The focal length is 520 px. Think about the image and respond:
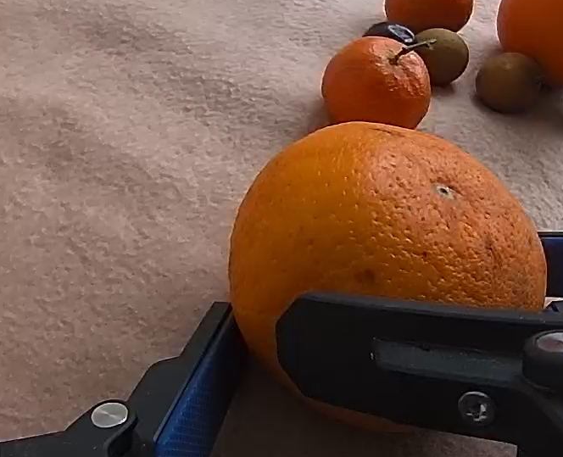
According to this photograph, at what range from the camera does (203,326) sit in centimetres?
10.8

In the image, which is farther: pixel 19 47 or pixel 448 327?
pixel 19 47

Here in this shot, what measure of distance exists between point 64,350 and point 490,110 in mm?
185

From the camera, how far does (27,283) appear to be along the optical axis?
0.407ft

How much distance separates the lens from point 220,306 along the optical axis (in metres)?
0.116

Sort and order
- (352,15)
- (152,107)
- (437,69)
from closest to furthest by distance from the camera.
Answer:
(152,107)
(437,69)
(352,15)

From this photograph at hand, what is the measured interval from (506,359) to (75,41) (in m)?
0.181

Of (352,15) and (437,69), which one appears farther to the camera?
(352,15)

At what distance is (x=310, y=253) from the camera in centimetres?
9.2

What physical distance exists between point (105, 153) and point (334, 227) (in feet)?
0.295

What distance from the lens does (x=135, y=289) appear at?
130mm

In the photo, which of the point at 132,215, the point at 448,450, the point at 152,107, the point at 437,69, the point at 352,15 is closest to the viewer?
the point at 448,450

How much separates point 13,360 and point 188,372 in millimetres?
53

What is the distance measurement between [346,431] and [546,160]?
138 millimetres

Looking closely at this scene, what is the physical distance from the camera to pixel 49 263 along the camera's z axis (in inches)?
5.05

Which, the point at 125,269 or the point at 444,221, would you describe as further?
the point at 125,269

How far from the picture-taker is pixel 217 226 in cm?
14.5

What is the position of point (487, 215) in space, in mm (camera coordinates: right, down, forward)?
(40, -2, 97)

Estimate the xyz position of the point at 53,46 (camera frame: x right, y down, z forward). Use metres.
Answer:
(-0.088, -0.064, 0.174)

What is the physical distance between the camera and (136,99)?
0.550ft

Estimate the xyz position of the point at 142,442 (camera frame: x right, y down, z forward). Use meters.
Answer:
(-0.023, 0.034, 0.077)

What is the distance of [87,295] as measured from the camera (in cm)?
12.6

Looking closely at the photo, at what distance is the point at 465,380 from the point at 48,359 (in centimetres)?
9.7
